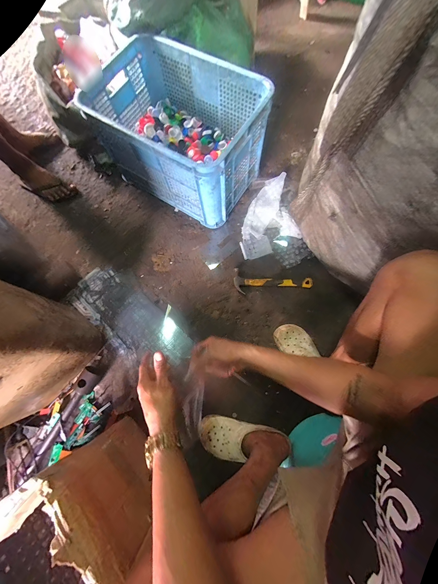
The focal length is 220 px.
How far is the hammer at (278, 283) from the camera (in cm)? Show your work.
Edges: (233, 278), (310, 288)
Physical span across the view ≈ 28.8 cm
Span in pixels = √((310 - 233)² + (288 - 278)²) = 78 px
Distance = focal length · physical span / span in pixels = 220 · 28.8 / 78 = 81.2 cm
